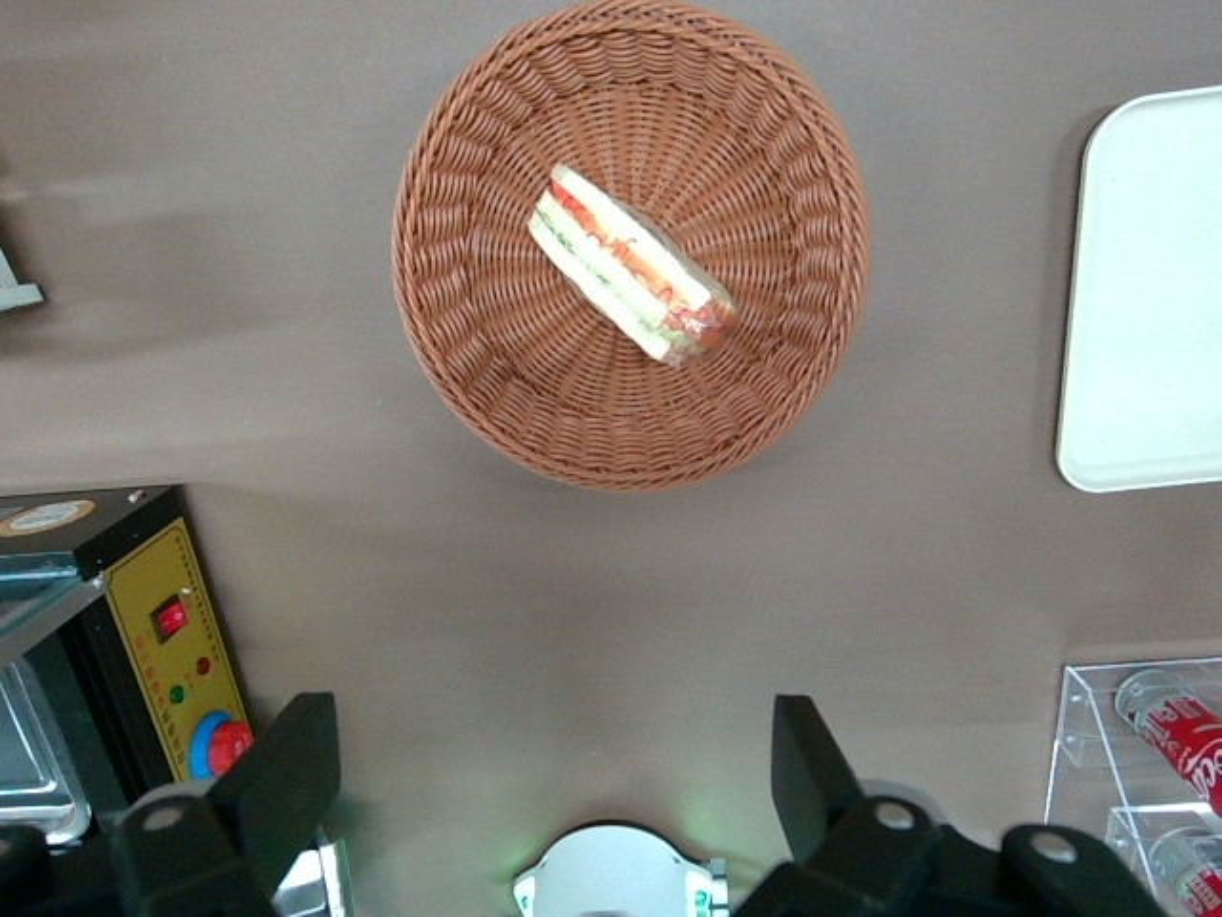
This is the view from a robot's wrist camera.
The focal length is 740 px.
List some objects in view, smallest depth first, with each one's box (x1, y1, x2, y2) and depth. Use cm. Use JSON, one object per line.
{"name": "wrapped sandwich", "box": [529, 164, 737, 367], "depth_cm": 41.2}
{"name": "brown wicker basket", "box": [393, 0, 867, 491], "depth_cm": 46.3}
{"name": "white rectangular tray", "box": [1058, 88, 1222, 493], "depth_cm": 52.8}
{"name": "red Coca-Cola bottle", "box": [1115, 669, 1222, 816], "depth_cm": 58.6}
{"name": "clear acrylic box", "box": [1044, 657, 1222, 915], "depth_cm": 64.9}

